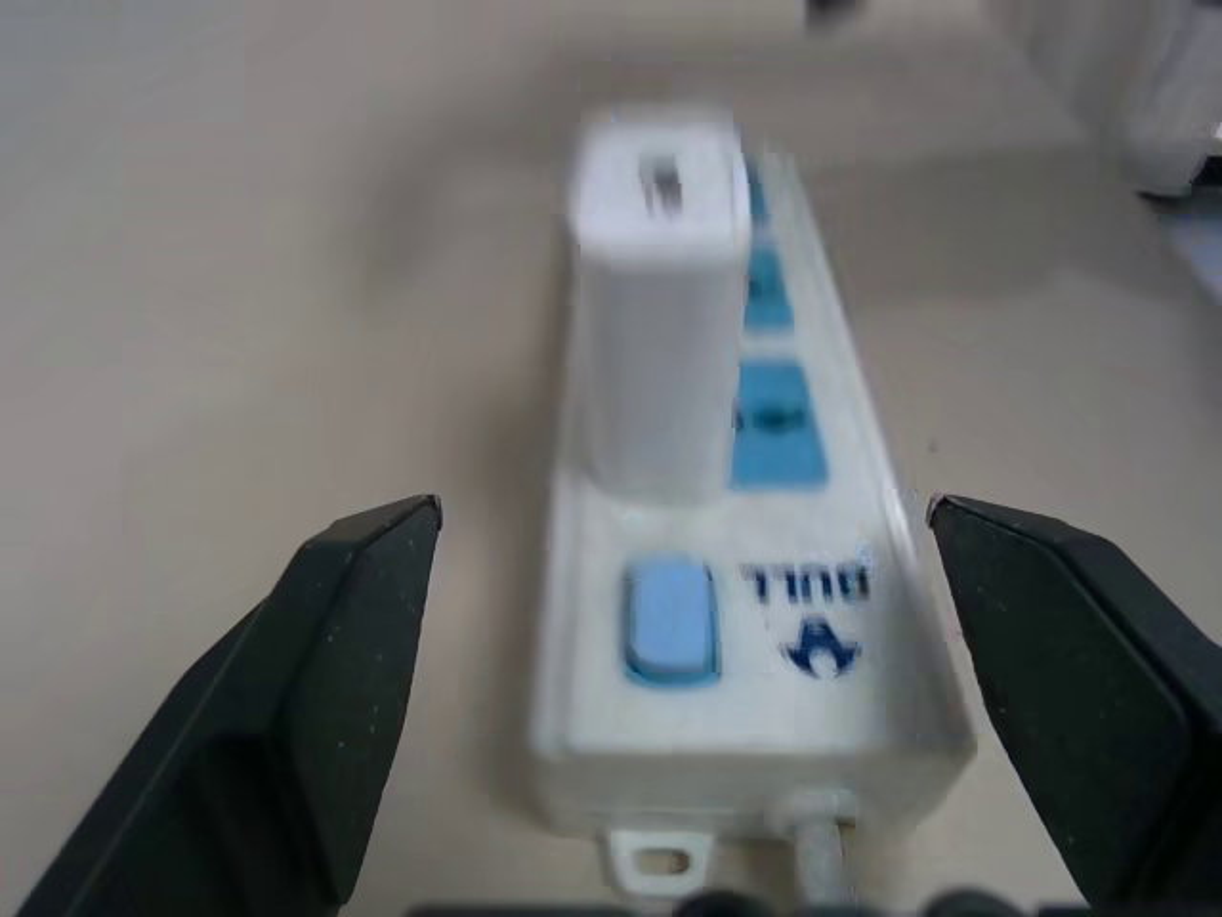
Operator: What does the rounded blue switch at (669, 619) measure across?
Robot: approximately 0.5 inches
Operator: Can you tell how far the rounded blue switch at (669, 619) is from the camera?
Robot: approximately 4.3 inches
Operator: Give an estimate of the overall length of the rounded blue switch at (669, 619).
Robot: approximately 0.8 inches
